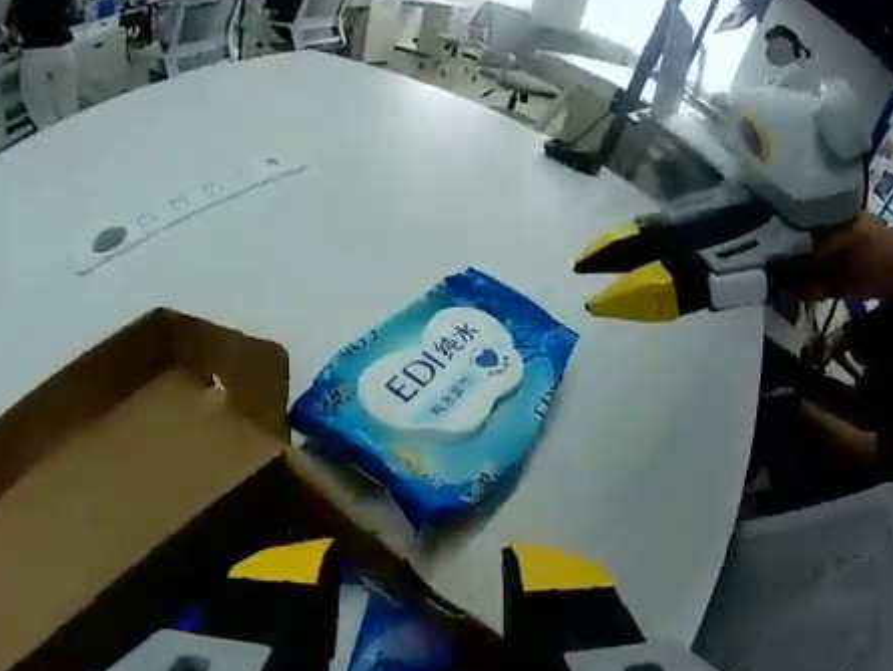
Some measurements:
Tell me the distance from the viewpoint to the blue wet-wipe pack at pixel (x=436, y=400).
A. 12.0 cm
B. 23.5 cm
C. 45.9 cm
B

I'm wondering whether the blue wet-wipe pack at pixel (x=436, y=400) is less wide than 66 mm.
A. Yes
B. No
B

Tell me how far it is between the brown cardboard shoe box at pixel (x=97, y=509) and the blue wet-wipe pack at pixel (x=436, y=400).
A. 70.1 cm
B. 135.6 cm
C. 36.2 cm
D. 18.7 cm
D

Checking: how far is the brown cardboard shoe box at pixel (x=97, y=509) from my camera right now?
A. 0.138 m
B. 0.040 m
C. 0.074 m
A

